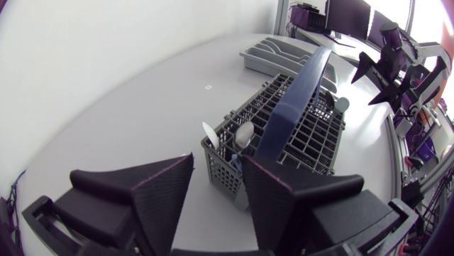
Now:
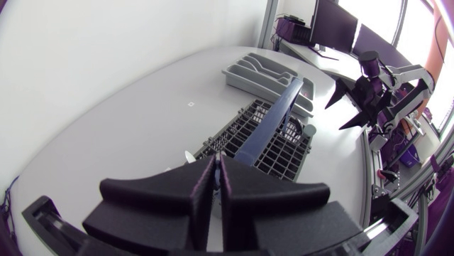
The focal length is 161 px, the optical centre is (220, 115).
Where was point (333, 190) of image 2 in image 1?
[366, 179]
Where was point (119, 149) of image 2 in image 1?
[129, 136]
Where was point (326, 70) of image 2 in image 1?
[344, 56]
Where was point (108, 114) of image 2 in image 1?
[119, 102]
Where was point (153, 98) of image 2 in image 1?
[167, 83]
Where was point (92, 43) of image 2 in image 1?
[101, 30]
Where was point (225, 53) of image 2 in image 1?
[241, 40]
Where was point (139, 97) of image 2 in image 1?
[152, 83]
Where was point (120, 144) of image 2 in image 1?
[131, 130]
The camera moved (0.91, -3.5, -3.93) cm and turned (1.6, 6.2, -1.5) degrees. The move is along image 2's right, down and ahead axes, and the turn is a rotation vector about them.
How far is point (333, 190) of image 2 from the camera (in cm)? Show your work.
Same point in image 1: (366, 179)
Lens distortion: too large to triangulate
Estimated depth ≈ 30.8 cm
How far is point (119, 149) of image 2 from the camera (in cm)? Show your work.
Same point in image 1: (129, 136)
Lens distortion: too large to triangulate
Estimated depth ≈ 34.1 cm
